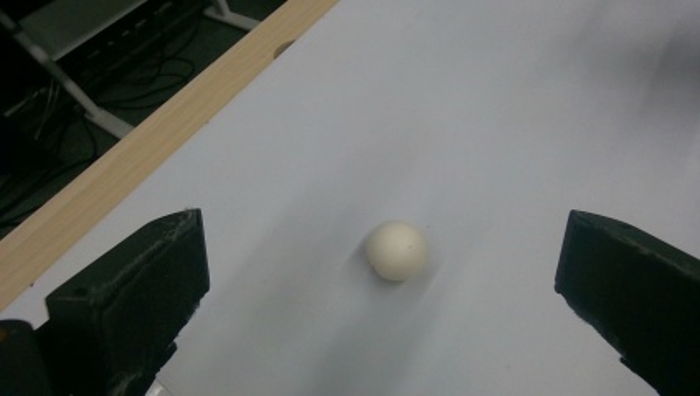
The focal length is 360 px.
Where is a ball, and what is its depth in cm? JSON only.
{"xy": [398, 249], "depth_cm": 22.8}
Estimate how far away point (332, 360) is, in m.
0.233
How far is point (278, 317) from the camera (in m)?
0.253
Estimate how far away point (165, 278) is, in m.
0.070
